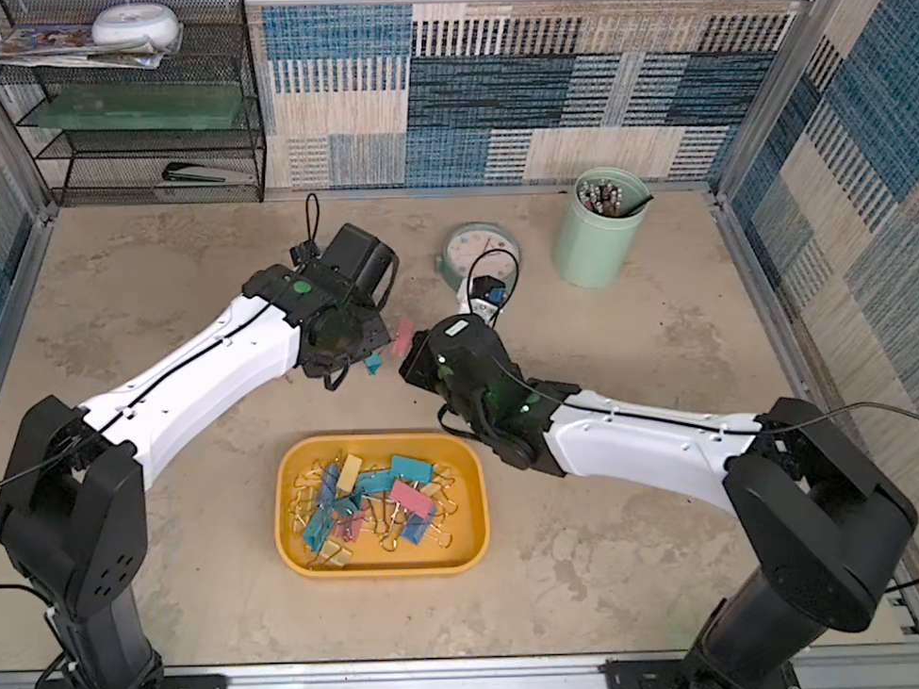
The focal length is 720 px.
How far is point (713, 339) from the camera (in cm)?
104.2
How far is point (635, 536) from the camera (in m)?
0.864
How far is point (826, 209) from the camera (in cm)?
101.4
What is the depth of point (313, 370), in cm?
78.2
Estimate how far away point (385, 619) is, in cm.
81.7
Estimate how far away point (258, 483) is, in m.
0.915
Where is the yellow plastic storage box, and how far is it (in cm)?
(349, 506), 83.7 cm
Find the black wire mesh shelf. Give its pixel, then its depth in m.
(128, 95), 1.091 m
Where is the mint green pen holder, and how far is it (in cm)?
(594, 250), 105.3 cm
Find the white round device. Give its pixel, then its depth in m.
(134, 23), 0.909 m
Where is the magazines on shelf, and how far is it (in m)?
(31, 45), 0.928 m
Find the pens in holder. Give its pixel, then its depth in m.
(605, 199), 0.977 m
